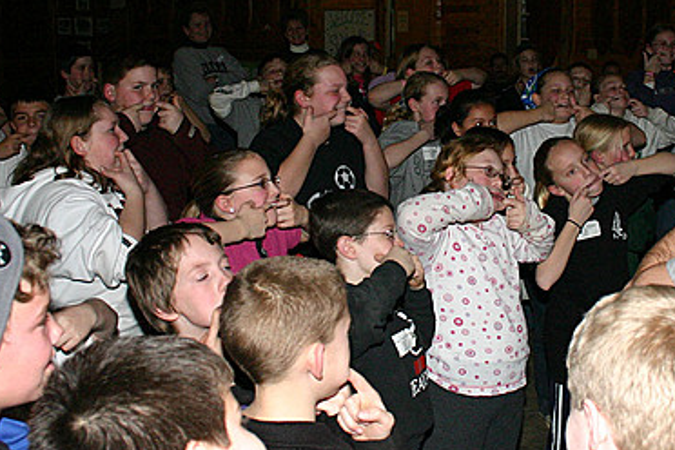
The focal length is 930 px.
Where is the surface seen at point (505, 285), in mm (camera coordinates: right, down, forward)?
(596, 217, 3285)

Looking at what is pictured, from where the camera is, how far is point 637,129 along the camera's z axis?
16.5ft

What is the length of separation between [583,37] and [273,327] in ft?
39.5

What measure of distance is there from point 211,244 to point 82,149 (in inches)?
40.0

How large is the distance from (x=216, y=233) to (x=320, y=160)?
1.37m

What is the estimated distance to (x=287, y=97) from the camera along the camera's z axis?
4154mm

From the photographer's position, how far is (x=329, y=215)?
9.47ft

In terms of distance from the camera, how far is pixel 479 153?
3372 millimetres

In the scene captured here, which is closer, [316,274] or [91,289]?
[316,274]

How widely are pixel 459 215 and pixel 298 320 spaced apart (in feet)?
3.88

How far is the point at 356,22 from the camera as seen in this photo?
1211 centimetres

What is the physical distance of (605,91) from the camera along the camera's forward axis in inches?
227

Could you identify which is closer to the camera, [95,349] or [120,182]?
[95,349]

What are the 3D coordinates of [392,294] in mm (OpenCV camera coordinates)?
(155, 192, 2591)

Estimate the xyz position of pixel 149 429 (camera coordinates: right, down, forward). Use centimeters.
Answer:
(-25, 27, 131)

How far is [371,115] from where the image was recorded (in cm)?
609

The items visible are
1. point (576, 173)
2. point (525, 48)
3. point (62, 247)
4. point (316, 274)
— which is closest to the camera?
point (316, 274)

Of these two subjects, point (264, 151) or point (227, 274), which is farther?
point (264, 151)

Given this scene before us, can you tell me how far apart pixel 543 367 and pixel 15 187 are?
9.16ft

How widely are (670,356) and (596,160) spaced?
2.82m

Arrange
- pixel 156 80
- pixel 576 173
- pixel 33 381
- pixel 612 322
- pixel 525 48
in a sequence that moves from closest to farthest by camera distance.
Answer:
pixel 612 322, pixel 33 381, pixel 576 173, pixel 156 80, pixel 525 48

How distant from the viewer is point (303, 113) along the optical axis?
4.04 m

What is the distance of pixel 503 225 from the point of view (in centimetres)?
342
